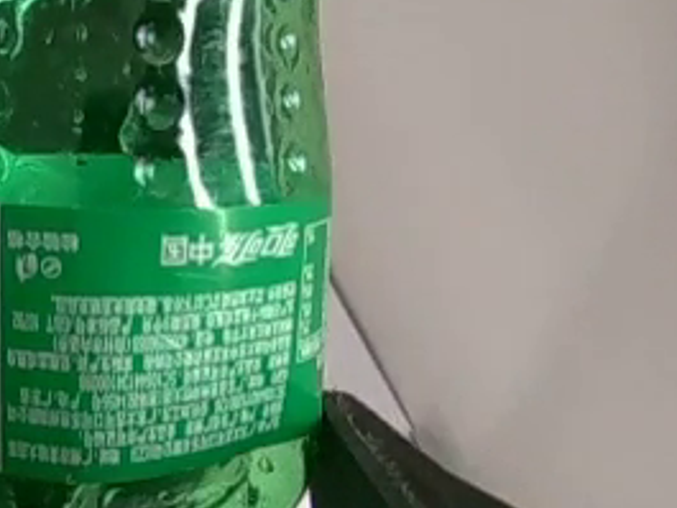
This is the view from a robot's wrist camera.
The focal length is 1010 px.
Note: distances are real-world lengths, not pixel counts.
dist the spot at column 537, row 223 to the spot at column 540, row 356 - 15.8cm
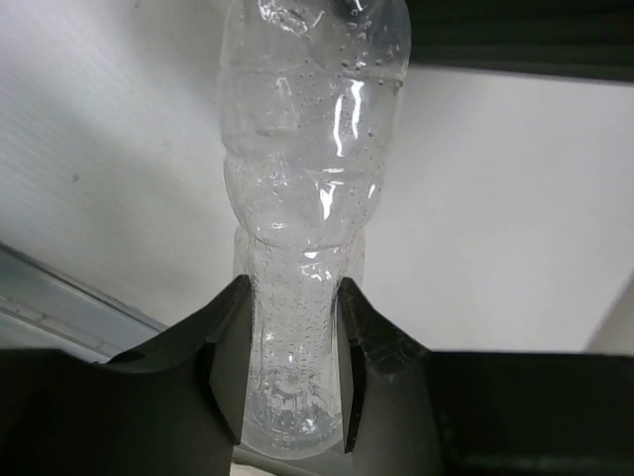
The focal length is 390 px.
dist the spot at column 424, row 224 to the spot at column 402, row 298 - 7.9cm
